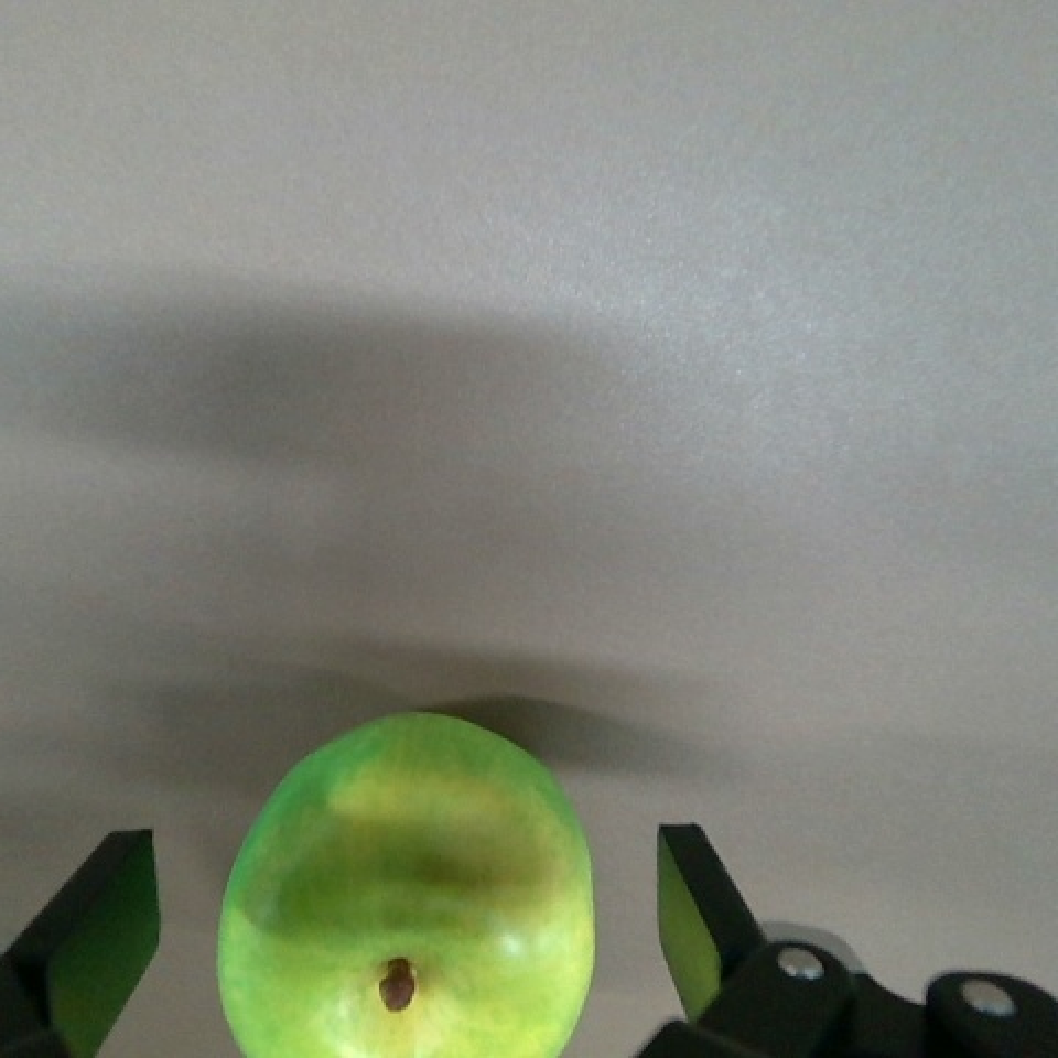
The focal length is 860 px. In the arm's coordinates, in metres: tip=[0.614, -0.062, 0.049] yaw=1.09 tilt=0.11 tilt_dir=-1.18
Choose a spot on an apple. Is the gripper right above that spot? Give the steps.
Apple: pixel (411, 913)
Going straight down, the gripper lands at: (407, 842)
Gap right in the picture ~ 0.002 m
Gap up in the picture ~ -0.010 m
Picture right, in the arm's axes = (cos(yaw), sin(yaw)) = (cos(1.09), sin(1.09)) = (0.462, 0.887)
Picture up, in the arm's axes = (-sin(yaw), cos(yaw)) = (-0.887, 0.462)
Move = gap right * picture right + gap up * picture up = 0.002 * (0.462, 0.887) + (-0.010) * (-0.887, 0.462) = (0.010, -0.003) m
New position = tip + move = (0.614, -0.062) + (0.010, -0.003) = (0.624, -0.065) m
Distance to move = sqrt(0.010**2 + (-0.003)**2) = 0.010 m
Lined up (within 0.02 m)? 0.010 < 0.02, so yes
